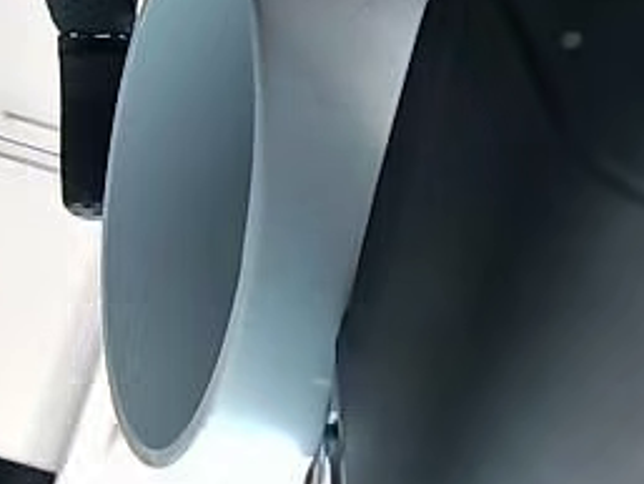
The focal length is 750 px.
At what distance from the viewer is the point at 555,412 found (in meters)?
0.061

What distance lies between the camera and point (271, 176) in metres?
0.078

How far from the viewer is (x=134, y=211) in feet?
0.449

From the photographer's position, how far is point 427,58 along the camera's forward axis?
0.061 m

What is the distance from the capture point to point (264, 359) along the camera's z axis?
3.19 inches

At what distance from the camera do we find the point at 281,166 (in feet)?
0.256

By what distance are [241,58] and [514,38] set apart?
0.080m

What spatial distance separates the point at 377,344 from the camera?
0.072 metres

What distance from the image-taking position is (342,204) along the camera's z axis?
8.0 cm

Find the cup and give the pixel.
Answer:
[244, 181]

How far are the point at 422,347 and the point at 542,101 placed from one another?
0.025 m

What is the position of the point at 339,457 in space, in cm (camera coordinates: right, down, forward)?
(0.2, 2.2, 8.1)

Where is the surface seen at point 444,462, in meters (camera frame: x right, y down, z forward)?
(0.010, 0.018, 0.068)

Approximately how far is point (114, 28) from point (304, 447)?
9.1 centimetres
